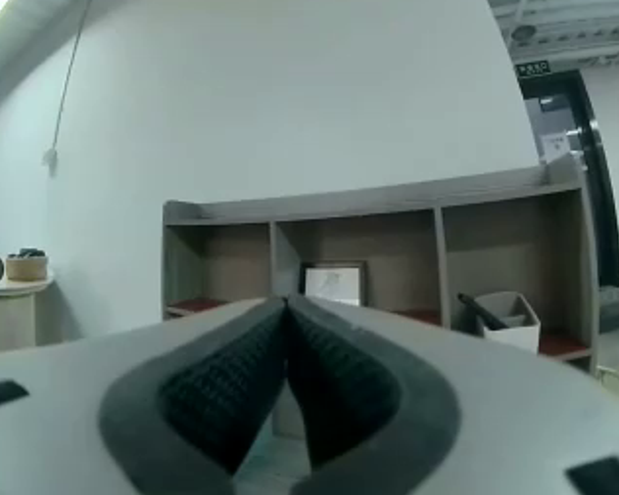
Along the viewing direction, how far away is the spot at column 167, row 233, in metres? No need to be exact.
Estimated at 0.69 m.
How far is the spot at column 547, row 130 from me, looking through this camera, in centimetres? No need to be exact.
It's 251 cm away.
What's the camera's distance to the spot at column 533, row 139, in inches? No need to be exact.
I'd say 20 in.
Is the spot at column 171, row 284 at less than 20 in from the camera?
no
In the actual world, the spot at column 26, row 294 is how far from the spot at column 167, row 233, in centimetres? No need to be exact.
It's about 70 cm.
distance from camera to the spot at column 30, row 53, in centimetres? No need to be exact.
Depth: 142 cm.
